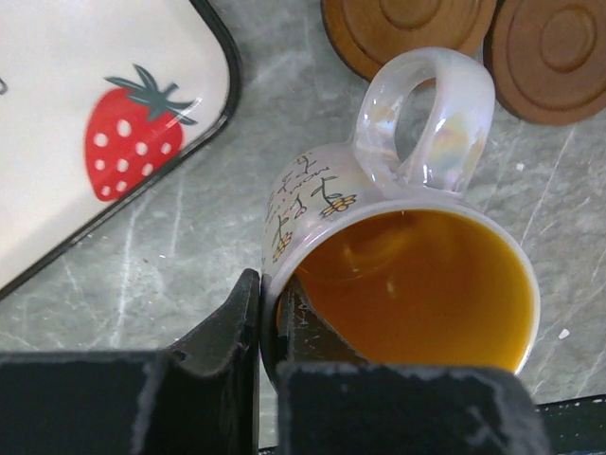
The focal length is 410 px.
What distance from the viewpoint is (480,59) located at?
0.275 m

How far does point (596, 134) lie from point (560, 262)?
10.1cm

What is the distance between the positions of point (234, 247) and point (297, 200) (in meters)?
0.169

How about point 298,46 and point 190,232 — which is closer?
point 298,46

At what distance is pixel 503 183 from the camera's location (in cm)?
30.5

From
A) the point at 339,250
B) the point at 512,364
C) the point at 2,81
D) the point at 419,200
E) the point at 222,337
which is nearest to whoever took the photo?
the point at 222,337

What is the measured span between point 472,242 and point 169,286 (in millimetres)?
222

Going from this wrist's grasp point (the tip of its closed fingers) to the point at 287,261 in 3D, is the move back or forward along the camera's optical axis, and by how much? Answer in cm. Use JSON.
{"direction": "back", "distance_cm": 3.5}

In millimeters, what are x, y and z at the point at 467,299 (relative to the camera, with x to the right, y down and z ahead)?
(60, 26, 151)

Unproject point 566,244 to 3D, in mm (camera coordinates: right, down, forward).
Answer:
(210, 13, 328)

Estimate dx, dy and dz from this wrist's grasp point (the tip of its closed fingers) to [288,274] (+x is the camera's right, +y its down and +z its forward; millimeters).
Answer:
(5, -5, -35)

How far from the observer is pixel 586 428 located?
1.286 feet

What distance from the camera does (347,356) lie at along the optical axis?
0.250 ft

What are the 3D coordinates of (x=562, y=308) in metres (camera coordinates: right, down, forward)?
(0.219, 0.068, 0.347)

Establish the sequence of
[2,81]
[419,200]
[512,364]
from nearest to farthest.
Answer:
[419,200]
[512,364]
[2,81]

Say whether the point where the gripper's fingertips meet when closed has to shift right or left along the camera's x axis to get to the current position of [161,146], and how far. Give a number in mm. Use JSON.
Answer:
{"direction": "left", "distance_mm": 80}

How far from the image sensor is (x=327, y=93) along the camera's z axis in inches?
10.56

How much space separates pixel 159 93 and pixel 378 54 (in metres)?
0.138

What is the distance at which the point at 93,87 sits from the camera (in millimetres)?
244

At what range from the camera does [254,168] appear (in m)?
0.277

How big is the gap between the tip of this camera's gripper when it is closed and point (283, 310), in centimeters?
4.5

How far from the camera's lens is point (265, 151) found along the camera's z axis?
0.274 m

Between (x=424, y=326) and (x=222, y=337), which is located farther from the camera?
(x=424, y=326)

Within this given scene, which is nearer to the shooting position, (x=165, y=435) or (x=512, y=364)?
(x=165, y=435)

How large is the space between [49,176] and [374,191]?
0.230 m

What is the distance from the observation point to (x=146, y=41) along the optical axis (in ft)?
0.787

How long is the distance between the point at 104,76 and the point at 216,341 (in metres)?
0.222
